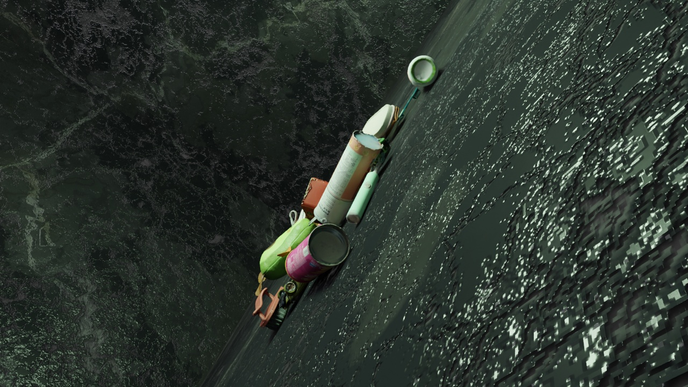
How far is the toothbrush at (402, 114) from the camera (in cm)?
124.7
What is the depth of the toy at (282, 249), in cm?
133.0
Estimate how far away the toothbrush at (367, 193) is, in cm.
96.6
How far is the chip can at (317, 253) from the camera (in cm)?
87.2
